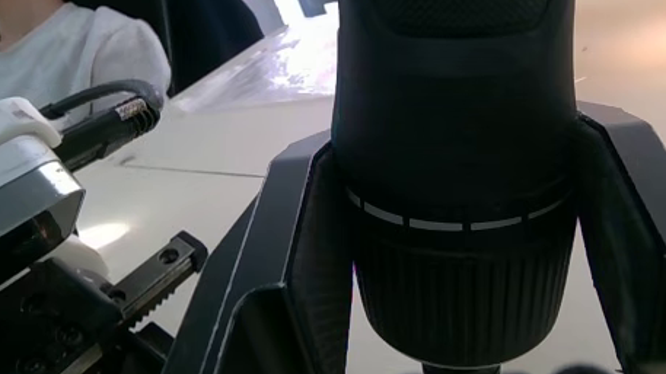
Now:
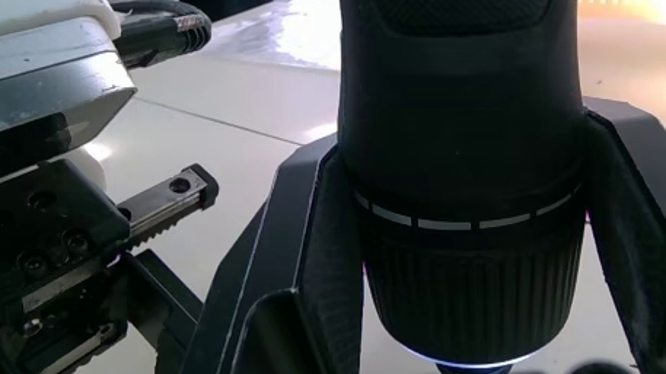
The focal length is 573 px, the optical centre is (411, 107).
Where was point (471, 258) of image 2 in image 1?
moved
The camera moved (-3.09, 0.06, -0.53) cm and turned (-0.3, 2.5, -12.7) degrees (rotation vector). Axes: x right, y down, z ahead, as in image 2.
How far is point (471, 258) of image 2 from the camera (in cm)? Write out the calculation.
Same point in image 1: it moved, so can't triangulate
Estimated depth ≈ 8.1 cm
